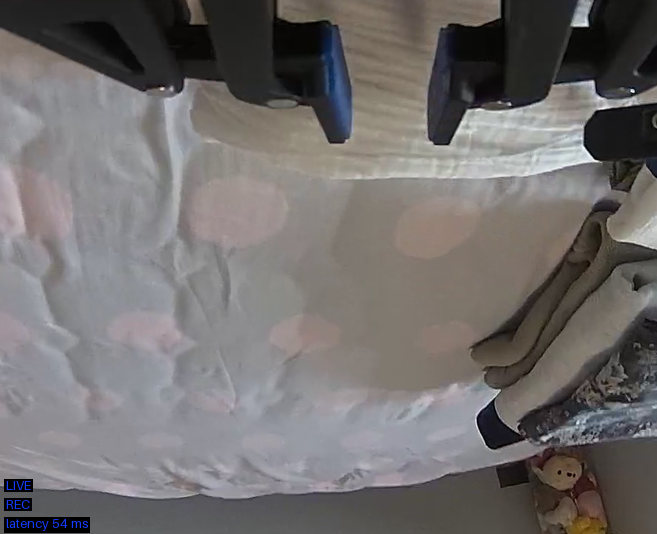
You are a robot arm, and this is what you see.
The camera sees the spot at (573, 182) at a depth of 0.40 meters.
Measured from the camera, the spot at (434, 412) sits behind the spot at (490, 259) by 0.31 meters.
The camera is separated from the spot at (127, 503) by 1.65 meters.
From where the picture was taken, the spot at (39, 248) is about 0.38 meters away.
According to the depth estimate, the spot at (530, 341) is 0.53 meters from the camera.
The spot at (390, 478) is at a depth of 1.13 meters.
